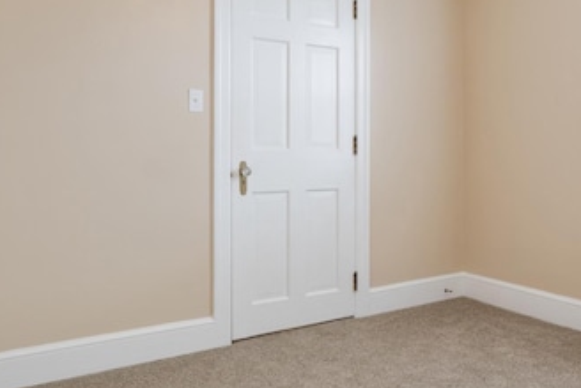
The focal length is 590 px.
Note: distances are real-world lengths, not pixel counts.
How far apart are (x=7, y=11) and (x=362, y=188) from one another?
2203 millimetres

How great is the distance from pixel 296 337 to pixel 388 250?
3.04ft

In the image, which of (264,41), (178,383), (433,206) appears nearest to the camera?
(178,383)

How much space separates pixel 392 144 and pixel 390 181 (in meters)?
0.26

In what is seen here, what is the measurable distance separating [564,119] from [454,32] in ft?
3.90

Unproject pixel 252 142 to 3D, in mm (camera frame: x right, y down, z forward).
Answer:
(-212, -310, 3581)

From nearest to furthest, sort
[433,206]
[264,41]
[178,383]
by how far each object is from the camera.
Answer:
[178,383] → [264,41] → [433,206]

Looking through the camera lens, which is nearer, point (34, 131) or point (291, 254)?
point (34, 131)

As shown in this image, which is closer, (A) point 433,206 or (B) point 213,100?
(B) point 213,100

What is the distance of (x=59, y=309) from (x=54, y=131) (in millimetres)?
866

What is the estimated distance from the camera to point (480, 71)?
4111 millimetres

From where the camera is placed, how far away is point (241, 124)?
3537 millimetres

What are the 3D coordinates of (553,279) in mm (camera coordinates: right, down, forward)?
(1684, 549, 3599)

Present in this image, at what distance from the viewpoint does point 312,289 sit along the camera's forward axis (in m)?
3.83

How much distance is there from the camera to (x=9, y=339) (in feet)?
10.0

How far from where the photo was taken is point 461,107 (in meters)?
4.32

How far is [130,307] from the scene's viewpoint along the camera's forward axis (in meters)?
3.31

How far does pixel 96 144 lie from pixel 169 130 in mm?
370

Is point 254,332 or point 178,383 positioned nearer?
point 178,383

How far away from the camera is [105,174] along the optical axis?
3211 mm

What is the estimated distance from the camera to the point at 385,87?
401 centimetres

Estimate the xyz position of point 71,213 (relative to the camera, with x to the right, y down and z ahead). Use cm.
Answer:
(-106, 9, 315)

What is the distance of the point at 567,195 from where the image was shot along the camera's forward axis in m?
3.47
